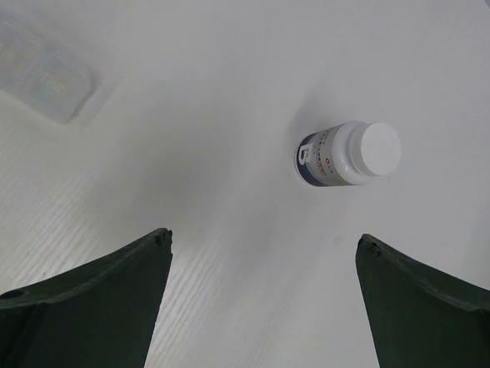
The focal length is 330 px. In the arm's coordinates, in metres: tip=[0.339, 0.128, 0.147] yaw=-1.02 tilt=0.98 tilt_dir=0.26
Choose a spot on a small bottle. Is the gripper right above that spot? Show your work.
Small bottle: at (354, 152)
Spot straight below the gripper: (202, 228)
Offset right in the image ≈ 0.091 m
Offset up in the image ≈ 0.056 m
Image right, in the arm's axes = (cos(yaw), sin(yaw)) = (cos(-1.02), sin(-1.02)) = (0.523, -0.852)
Image up, in the arm's axes = (-sin(yaw), cos(yaw)) = (0.852, 0.523)
Move = offset right · image right + offset up · image up = 0.091 · (0.523, -0.852) + 0.056 · (0.852, 0.523) = (0.095, -0.048) m
Goal = tip + move = (0.339, 0.128) + (0.095, -0.048) = (0.434, 0.080) m
Length of the move = √(0.095² + (-0.048)²) = 0.106 m
Lined up (within 0.02 m)? 0.106 ≥ 0.02, so no
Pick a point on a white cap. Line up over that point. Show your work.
White cap: at (375, 145)
Spot straight below the gripper: (202, 228)
Offset right in the image ≈ 0.103 m
Offset up in the image ≈ 0.061 m
Image right, in the arm's axes = (cos(yaw), sin(yaw)) = (cos(-1.02), sin(-1.02)) = (0.523, -0.852)
Image up, in the arm's axes = (-sin(yaw), cos(yaw)) = (0.852, 0.523)
Move = offset right · image right + offset up · image up = 0.103 · (0.523, -0.852) + 0.061 · (0.852, 0.523) = (0.106, -0.056) m
Goal = tip + move = (0.339, 0.128) + (0.106, -0.056) = (0.445, 0.072) m
Length of the move = √(0.106² + (-0.056)²) = 0.120 m
Lined up before moving (within 0.02 m)? 0.120 ≥ 0.02, so no
